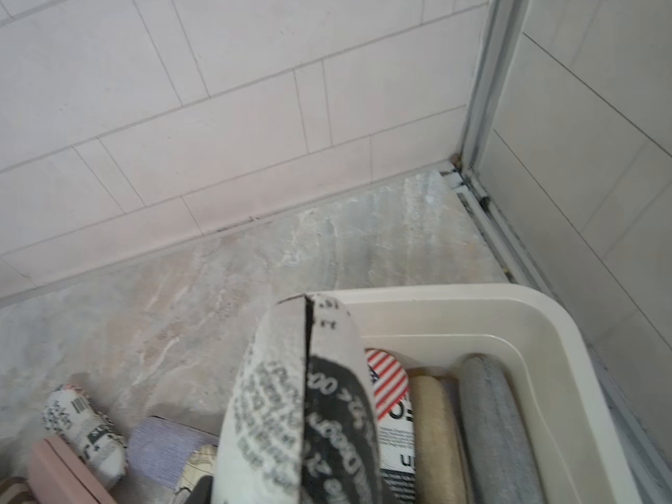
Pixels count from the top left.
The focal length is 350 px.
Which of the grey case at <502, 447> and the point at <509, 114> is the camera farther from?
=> The point at <509, 114>
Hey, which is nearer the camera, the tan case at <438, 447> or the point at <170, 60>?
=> The tan case at <438, 447>
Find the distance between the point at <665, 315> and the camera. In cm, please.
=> Around 36.4cm
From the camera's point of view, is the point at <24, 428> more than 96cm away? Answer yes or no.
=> No
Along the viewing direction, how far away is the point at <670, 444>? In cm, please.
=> Around 38.1cm
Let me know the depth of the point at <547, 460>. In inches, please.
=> Around 10.3in
